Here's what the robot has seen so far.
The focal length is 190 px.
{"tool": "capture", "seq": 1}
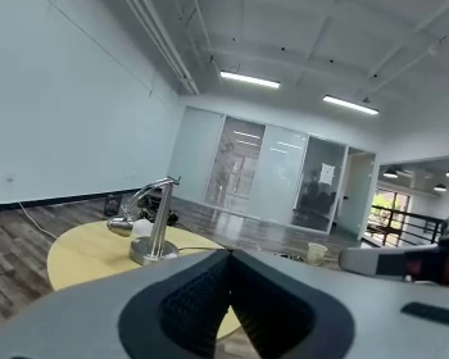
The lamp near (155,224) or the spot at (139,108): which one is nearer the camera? the lamp near (155,224)
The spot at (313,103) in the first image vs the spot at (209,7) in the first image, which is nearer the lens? the spot at (209,7) in the first image
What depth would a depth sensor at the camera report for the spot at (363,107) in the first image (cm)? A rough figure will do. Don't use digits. three hundred eighteen centimetres
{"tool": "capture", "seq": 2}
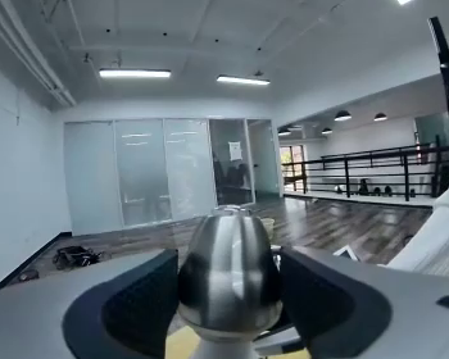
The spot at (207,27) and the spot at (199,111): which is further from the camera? the spot at (199,111)
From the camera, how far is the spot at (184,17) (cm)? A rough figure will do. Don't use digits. two hundred sixty-seven centimetres
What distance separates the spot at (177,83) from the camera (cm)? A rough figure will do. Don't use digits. four hundred twenty-nine centimetres
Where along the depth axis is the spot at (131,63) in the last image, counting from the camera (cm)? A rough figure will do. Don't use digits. three hundred fifty-six centimetres
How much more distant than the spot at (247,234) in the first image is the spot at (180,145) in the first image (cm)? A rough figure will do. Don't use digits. one hundred forty-eight centimetres
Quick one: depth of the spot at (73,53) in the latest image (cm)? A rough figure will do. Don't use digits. two hundred sixty-eight centimetres
